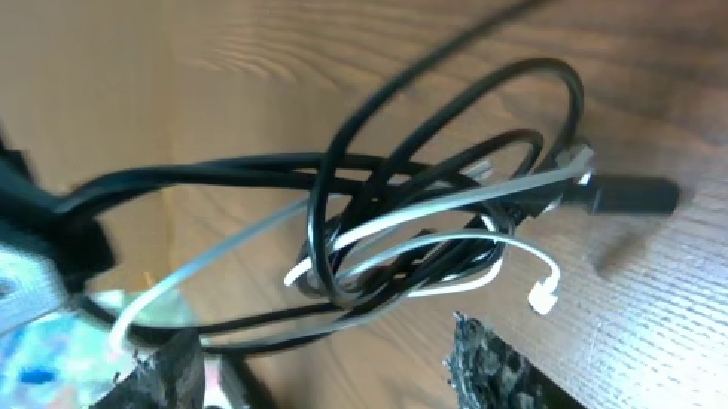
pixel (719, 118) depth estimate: 19.0 centimeters.
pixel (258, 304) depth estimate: 59.2 centimeters.
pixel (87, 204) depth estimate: 11.1 centimeters.
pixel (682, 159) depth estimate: 20.1 centimeters.
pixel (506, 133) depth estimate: 25.7 centimeters.
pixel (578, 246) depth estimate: 24.1 centimeters.
